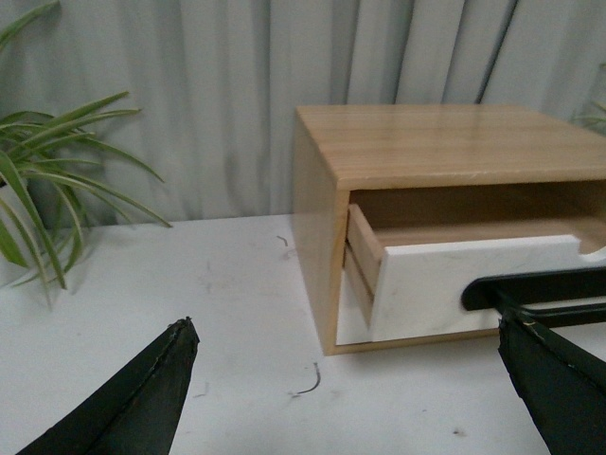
[INFO] the white table seen at (228, 314) camera distance: 0.468 m
[INFO] farther from camera (the point at (545, 364) vs the point at (360, 348)): the point at (360, 348)
[INFO] the point at (591, 67) z-depth: 0.636 m
[INFO] the point at (151, 66) camera distance: 0.513 m
[INFO] camera range gap the point at (565, 79) over the point at (52, 282): 0.132 m
[INFO] measured depth of the point at (381, 333): 0.273 m
